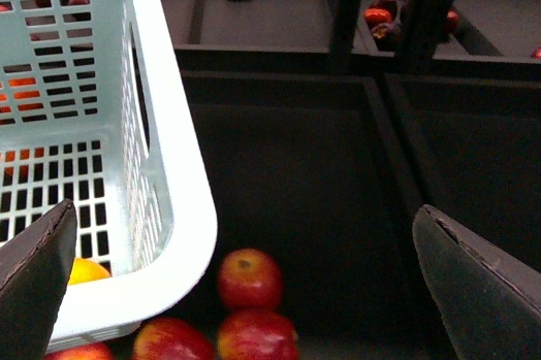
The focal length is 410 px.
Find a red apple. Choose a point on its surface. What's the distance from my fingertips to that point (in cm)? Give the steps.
Where the fingertips would meet: at (243, 218), depth ≈ 10.0 cm
Red apple: at (250, 281), depth ≈ 44.1 cm
Ahead = object depth − fingertip depth = 44.1 − 10.0 = 34.1 cm
Right of the fingertips ≈ 3.5 cm
Down from the fingertips ≈ 14.5 cm
Total distance = √(ahead² + right² + down²) = √(34.1² + 3.5² + 14.5²) = 37.2 cm
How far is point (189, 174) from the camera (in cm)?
17.4
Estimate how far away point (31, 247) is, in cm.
7.9
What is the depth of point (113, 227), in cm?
35.0
